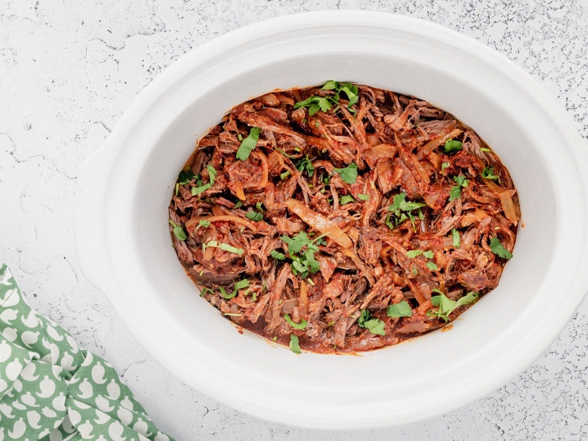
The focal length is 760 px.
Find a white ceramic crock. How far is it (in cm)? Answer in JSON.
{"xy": [382, 373], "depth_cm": 52.1}
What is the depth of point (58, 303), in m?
0.606
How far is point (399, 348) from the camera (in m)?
0.538
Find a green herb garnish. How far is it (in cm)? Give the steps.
Position in the image: (450, 304)
Edges: (426, 313), (478, 295)
Span in pixels = √((478 - 426)² + (313 - 295)²) = 55 px
Physical span ≈ 3.8 cm
Distance = focal length · physical span / span in pixels = 760 · 3.8 / 55 = 52.5 cm
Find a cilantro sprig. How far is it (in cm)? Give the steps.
Position in the image: (331, 99)
Edges: (294, 107), (358, 90)
Span in pixels = √((358 - 294)² + (107 - 90)²) = 66 px
Physical span ≈ 4.5 cm
Distance = focal length · physical span / span in pixels = 760 · 4.5 / 66 = 51.8 cm
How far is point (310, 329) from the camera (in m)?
0.543
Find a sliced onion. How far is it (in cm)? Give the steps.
Position in the image: (319, 222)
Edges: (286, 200), (351, 245)
Span in pixels = √((351 - 286)² + (245 - 200)²) = 79 px
Physical span ≈ 5.5 cm
Distance = focal length · physical span / span in pixels = 760 · 5.5 / 79 = 52.9 cm
